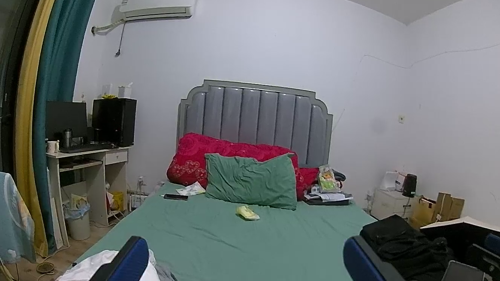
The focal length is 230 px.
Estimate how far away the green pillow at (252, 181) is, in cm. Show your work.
Physical size ≈ 64.3 cm
Edge pixels: (207, 181), (295, 181)
Size in pixels = 295 - 207 = 88 px
Depth = focal length · physical size / size in pixels = 230 · 64.3 / 88 = 168.1 cm
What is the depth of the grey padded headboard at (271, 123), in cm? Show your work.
Physical size ≈ 157.9 cm
Edge pixels: (178, 110), (331, 132)
Size in pixels = √((331 - 178)² + (132 - 110)²) = 155 px
Depth = focal length · physical size / size in pixels = 230 · 157.9 / 155 = 234.3 cm
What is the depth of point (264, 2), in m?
2.090
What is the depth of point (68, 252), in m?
1.285
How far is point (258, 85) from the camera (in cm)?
220.6
